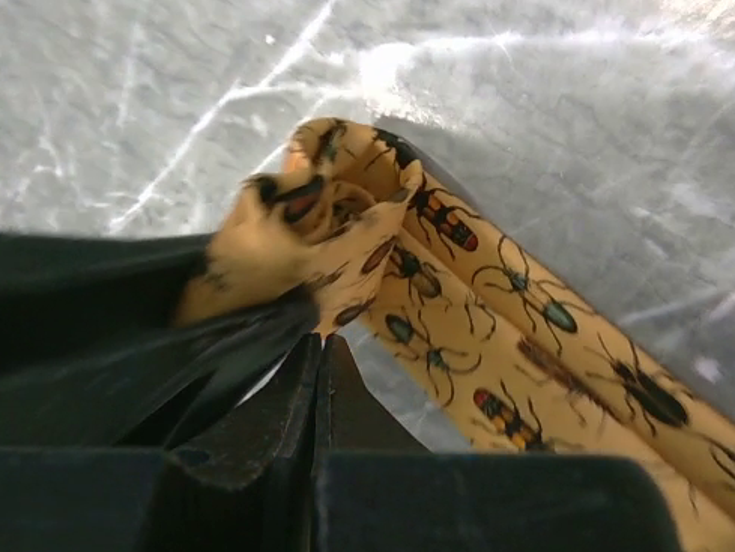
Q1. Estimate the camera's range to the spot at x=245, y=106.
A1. 8 inches

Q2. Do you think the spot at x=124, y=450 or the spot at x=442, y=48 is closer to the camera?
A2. the spot at x=124, y=450

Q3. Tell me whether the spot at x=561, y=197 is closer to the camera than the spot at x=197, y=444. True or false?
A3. false

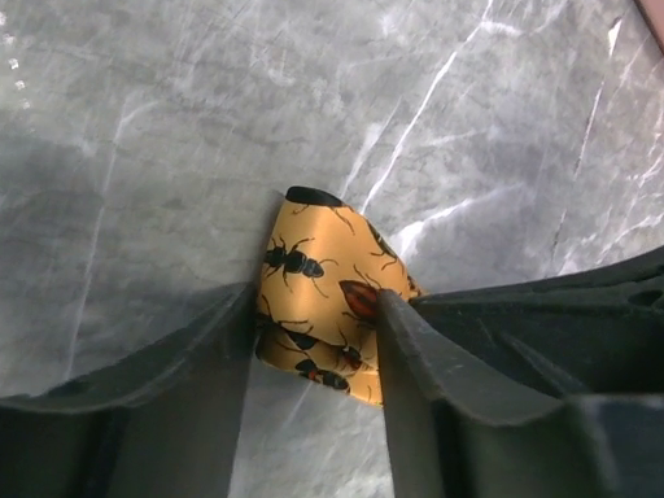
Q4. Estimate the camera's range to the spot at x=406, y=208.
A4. 8 inches

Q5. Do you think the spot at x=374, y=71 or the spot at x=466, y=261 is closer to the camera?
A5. the spot at x=374, y=71

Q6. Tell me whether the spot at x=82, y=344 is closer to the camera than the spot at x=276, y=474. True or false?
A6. true

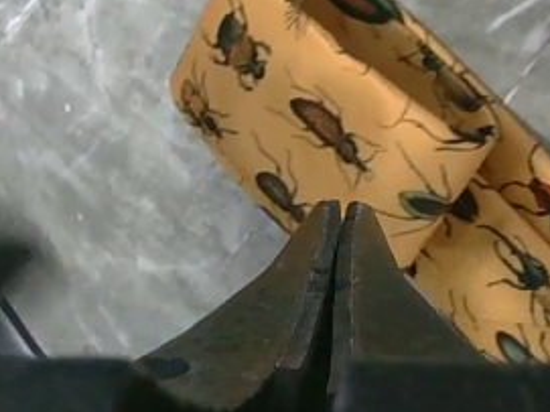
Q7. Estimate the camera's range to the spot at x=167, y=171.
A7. 11 inches

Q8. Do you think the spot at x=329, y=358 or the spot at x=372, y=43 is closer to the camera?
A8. the spot at x=329, y=358

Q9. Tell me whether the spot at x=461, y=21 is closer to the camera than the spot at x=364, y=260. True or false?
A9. false

